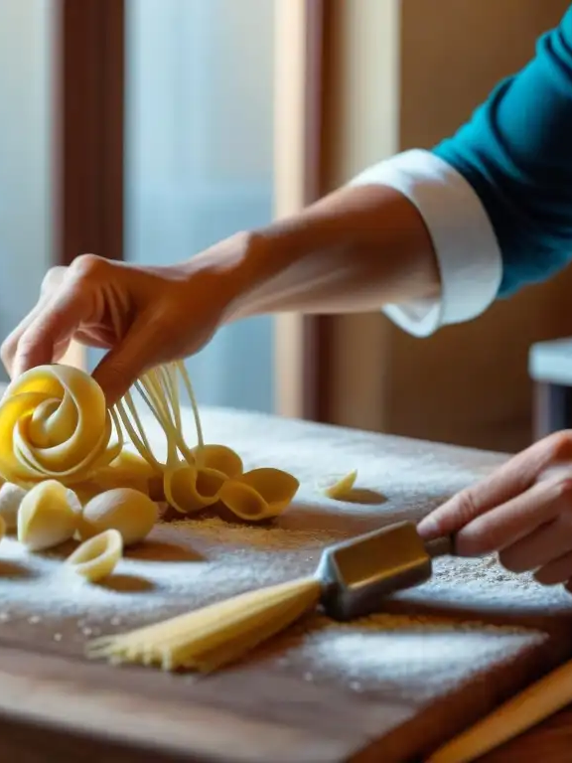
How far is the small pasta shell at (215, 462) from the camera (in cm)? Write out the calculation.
Endpoints: (194, 449), (243, 468)
Real size: about 4.4 cm
Apparent size = sqrt((243 - 194)^2 + (468 - 449)^2) = 53 px
Focal length: about 1440 px
Distance = focal length * real size / apparent size = 1440 * 4.4 / 53 = 119.5 cm
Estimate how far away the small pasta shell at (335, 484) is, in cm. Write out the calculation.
Endpoints: (317, 486), (357, 476)
Real size: about 3.3 cm
Apparent size = sqrt((357 - 317)^2 + (486 - 476)^2) = 41 px
Distance = focal length * real size / apparent size = 1440 * 3.3 / 41 = 115.9 cm
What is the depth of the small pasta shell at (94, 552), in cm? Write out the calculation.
Endpoints: (119, 532), (80, 576)
Real size: about 4.0 cm
Apparent size = sqrt((119 - 80)^2 + (576 - 532)^2) = 59 px
Distance = focal length * real size / apparent size = 1440 * 4.0 / 59 = 97.6 cm
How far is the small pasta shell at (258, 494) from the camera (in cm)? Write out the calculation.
Endpoints: (218, 492), (296, 492)
Real size: about 6.0 cm
Apparent size = 296 - 218 = 78 px
Distance = focal length * real size / apparent size = 1440 * 6.0 / 78 = 110.8 cm
